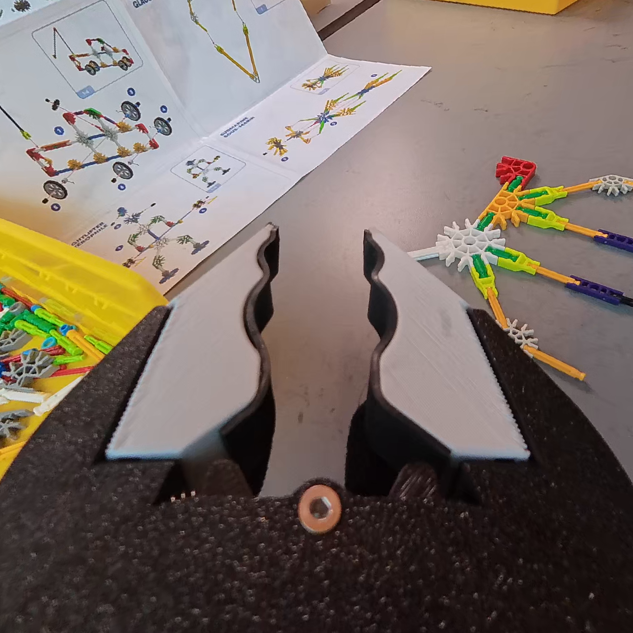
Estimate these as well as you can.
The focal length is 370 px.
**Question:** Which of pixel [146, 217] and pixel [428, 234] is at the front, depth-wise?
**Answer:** Pixel [428, 234] sits closer.

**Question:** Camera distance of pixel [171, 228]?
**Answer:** Its depth is about 12 inches.

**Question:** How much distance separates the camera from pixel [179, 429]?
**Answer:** Its depth is about 3 inches.

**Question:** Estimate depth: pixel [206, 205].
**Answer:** Approximately 12 inches.

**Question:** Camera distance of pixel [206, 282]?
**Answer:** About 4 inches from the camera.

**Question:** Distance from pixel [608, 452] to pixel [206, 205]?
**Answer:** roughly 12 inches

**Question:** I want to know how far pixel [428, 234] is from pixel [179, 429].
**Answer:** They're about 8 inches apart.

